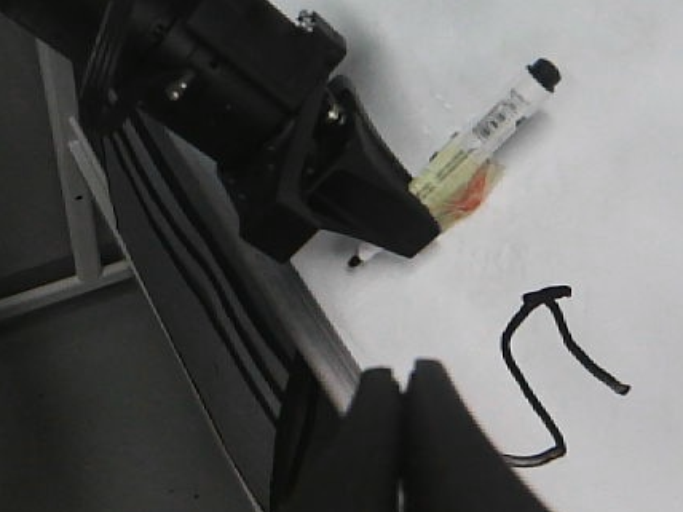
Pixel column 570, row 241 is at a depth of 32.2cm.
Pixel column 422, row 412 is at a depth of 9.6cm.
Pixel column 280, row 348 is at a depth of 53.9cm.
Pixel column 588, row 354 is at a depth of 30.9cm.
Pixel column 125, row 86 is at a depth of 28.3cm.
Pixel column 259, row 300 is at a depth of 41.1cm.
